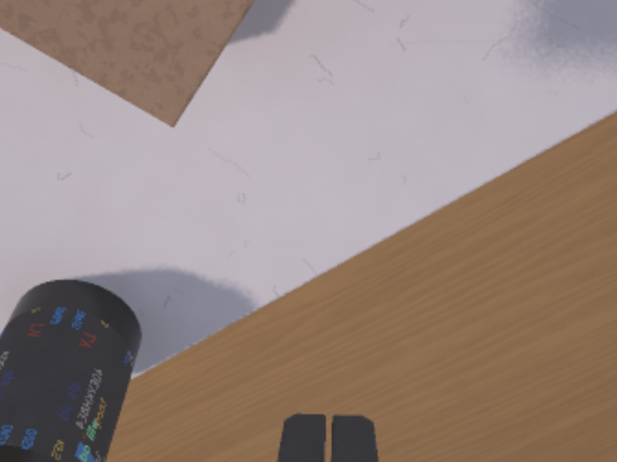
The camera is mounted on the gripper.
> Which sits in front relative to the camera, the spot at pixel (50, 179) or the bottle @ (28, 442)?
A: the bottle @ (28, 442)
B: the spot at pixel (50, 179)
A
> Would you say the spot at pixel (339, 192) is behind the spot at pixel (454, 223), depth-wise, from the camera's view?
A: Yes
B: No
B
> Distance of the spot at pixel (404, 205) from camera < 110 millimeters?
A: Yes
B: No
B
